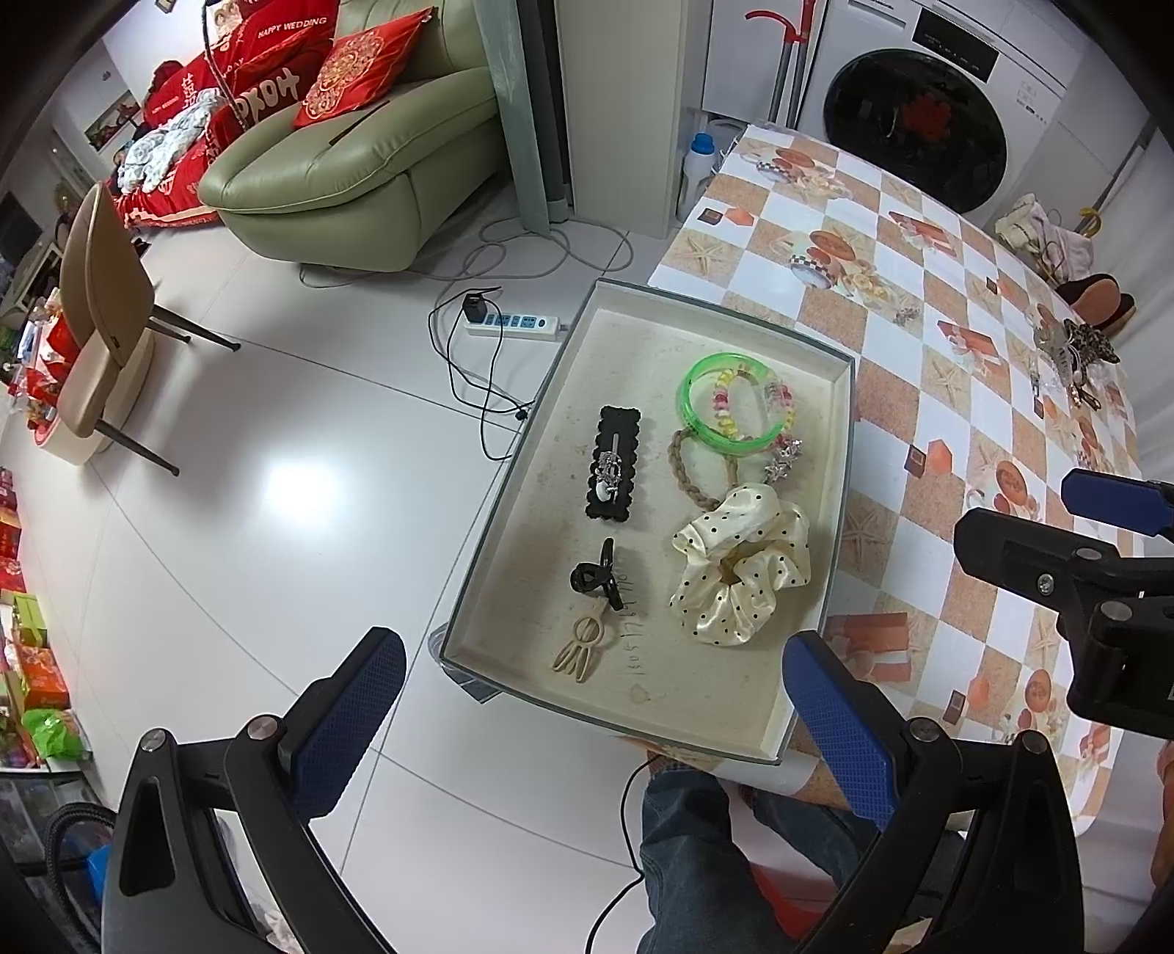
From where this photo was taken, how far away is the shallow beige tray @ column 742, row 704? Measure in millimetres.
around 256 mm

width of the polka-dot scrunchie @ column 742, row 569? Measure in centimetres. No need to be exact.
around 10 cm

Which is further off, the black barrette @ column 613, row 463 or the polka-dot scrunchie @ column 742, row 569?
the black barrette

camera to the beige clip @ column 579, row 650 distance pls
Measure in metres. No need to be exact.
around 0.27 m

